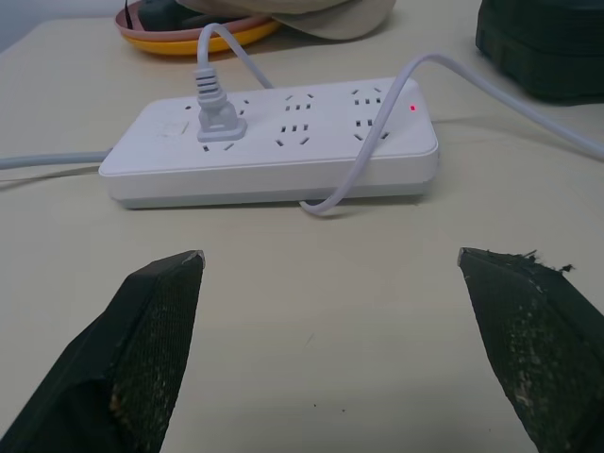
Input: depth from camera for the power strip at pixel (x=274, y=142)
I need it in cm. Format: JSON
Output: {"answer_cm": 21}
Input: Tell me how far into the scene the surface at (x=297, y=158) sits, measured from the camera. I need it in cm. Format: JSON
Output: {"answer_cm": 20}
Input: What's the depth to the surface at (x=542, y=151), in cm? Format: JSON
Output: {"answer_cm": 23}
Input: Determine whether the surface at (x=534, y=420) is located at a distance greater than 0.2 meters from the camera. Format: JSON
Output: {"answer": false}
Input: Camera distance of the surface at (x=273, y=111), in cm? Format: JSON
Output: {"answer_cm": 24}
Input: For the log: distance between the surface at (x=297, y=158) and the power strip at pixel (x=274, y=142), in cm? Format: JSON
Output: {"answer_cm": 2}
